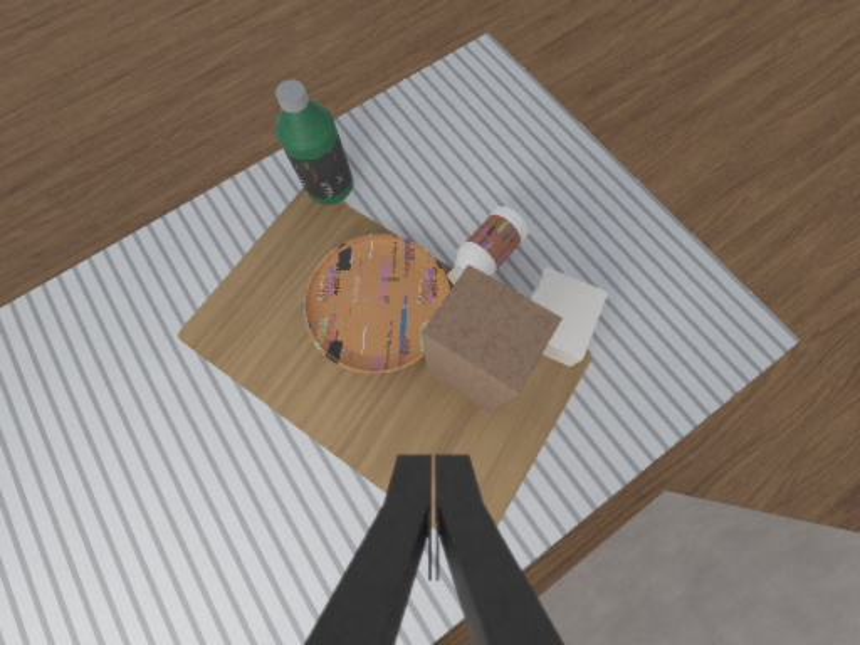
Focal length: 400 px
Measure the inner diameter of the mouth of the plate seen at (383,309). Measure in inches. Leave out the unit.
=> 6.9
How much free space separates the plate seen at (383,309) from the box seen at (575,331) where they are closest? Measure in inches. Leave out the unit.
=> 3.2
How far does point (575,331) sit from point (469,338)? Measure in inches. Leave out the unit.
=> 7.8
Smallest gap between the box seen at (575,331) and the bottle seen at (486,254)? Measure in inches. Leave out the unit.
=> 1.8
